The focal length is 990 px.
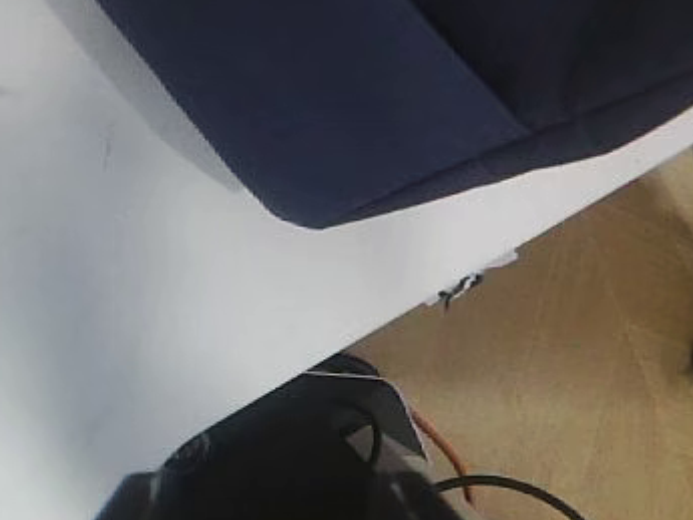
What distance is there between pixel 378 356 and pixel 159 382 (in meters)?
0.790

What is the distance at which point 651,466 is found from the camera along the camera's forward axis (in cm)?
135.0

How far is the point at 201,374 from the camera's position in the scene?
350mm

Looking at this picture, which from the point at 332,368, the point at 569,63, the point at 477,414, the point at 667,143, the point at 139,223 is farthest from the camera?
the point at 477,414

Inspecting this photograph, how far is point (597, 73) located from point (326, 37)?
0.210ft

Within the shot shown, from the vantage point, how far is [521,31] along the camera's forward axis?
9.10 inches

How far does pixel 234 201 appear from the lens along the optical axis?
0.354 metres

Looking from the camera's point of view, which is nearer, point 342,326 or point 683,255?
point 342,326

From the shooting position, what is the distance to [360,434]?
2.954 ft

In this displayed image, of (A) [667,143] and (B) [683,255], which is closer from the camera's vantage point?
(A) [667,143]

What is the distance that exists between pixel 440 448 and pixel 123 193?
0.851 metres

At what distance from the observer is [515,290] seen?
3.989 ft

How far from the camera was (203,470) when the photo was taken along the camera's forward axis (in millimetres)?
787

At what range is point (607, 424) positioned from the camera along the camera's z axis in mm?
1307

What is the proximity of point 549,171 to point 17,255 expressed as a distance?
0.219m

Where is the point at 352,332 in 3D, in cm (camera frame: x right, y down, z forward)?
(0.2, 2.8, 37.8)

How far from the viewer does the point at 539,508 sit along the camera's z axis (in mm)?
1227

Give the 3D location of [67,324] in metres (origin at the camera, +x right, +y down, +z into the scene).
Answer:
(-0.094, 0.022, 0.327)

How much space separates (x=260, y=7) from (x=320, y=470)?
61.2 cm

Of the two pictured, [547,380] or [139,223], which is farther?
[547,380]

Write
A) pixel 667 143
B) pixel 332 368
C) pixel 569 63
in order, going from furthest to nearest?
1. pixel 332 368
2. pixel 667 143
3. pixel 569 63

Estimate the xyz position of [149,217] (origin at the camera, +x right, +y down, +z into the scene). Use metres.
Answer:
(-0.068, -0.015, 0.339)

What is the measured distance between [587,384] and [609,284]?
0.131 meters
